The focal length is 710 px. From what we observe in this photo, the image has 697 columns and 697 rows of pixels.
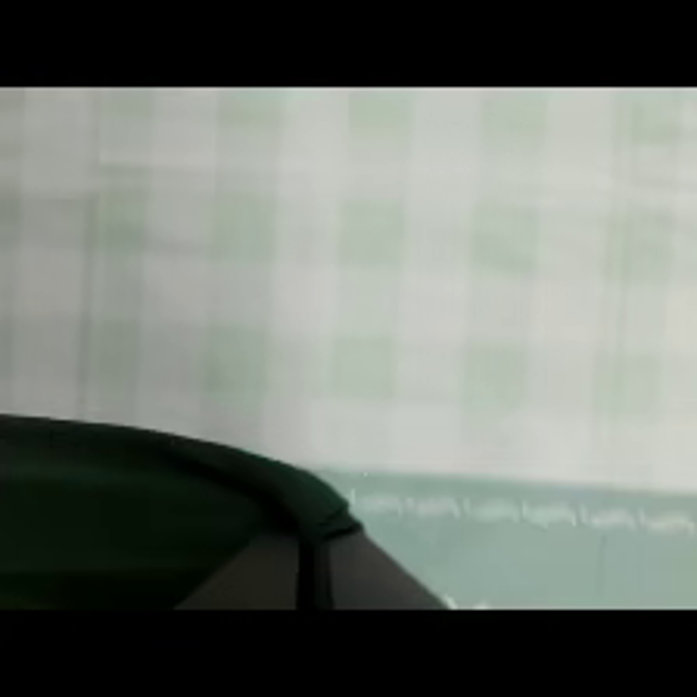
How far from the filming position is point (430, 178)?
44.6 centimetres

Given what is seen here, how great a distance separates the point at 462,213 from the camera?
1.465 ft

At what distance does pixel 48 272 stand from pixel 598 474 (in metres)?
0.373

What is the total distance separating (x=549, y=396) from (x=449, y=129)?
0.179 m

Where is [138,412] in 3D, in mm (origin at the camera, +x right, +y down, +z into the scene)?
(-105, 16, 458)

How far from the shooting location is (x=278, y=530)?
0.570 ft

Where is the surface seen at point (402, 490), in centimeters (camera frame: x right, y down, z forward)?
(6.4, 6.6, 45.5)

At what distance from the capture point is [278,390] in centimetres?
45.5

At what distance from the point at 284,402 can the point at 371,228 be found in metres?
0.123

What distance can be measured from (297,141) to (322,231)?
58 mm

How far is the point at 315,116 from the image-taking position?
1.465ft

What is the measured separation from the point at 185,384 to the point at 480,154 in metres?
0.235

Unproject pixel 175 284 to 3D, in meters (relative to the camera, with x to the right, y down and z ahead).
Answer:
(-0.081, -0.065, 0.453)

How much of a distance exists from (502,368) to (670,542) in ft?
0.502

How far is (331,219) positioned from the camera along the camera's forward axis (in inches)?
17.66

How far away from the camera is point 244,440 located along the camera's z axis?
45.7 cm

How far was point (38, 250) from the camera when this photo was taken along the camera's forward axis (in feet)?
1.491

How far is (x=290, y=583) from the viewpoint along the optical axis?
151 mm
